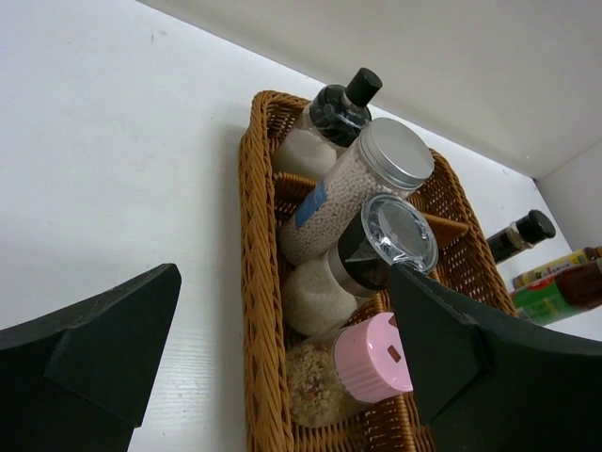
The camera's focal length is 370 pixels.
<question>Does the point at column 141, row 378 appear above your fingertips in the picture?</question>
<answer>no</answer>
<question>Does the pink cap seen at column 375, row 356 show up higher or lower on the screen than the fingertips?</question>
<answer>lower</answer>
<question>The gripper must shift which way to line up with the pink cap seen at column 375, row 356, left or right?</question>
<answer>right</answer>
